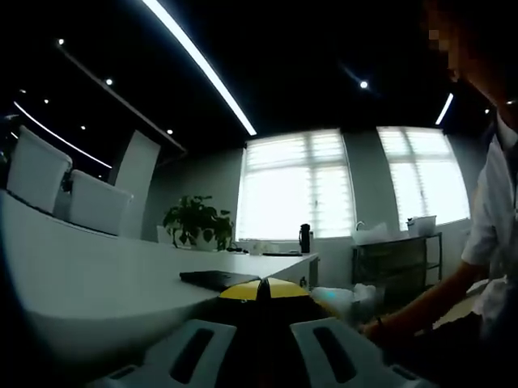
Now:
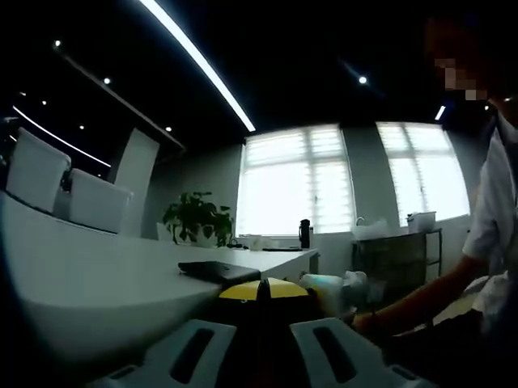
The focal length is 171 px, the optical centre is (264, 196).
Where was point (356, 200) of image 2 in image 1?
[356, 204]
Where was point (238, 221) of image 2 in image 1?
[238, 225]
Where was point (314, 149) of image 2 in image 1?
[315, 153]
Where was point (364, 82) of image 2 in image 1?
[365, 86]
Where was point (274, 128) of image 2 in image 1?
[275, 132]
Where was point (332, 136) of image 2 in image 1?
[333, 140]
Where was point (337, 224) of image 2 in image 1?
[337, 228]
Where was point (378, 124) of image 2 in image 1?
[379, 128]
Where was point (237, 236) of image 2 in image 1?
[237, 240]
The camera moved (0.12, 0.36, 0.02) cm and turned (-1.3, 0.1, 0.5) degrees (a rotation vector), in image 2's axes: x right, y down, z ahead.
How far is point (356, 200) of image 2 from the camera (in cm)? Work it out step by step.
Same point in image 1: (356, 204)
Lens distortion: too large to triangulate
Depth by eye ≈ 208.6 cm
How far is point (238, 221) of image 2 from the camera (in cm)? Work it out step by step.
Same point in image 1: (238, 225)
Lens distortion: small
Corrected for the turn = (238, 225) rotated by (1.3, -0.1, -0.5) degrees = (238, 221)
Shift in x = 238 − 238 = 0 px, too small to triangulate
Depth by eye ≈ 259.9 cm
